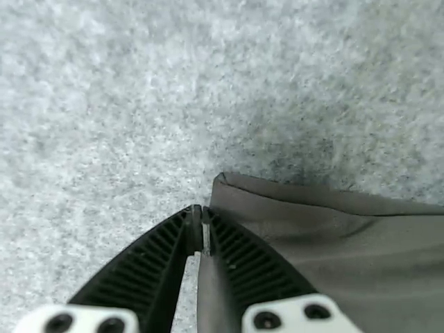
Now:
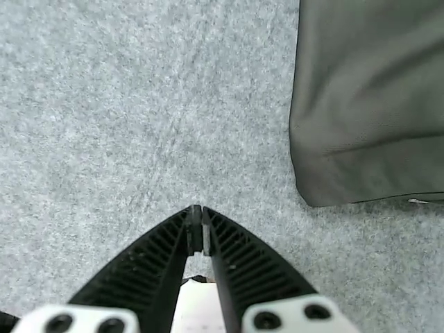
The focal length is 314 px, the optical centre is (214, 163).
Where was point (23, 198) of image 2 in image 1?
out of view
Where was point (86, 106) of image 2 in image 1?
out of view
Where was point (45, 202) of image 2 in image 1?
out of view
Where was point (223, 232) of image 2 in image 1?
on the gripper
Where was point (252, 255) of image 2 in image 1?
on the gripper
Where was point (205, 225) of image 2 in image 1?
on the gripper
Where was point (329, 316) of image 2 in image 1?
on the gripper
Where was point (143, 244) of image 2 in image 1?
on the gripper
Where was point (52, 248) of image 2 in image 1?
out of view
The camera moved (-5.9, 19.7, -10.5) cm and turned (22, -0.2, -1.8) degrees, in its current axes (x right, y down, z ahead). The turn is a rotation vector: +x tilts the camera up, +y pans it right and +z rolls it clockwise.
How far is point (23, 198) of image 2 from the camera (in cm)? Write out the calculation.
Match in image 1: out of view, so can't triangulate
Estimated depth ≈ 24.9 cm
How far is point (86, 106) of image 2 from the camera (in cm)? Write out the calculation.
Match in image 1: out of view, so can't triangulate
Estimated depth ≈ 23.9 cm
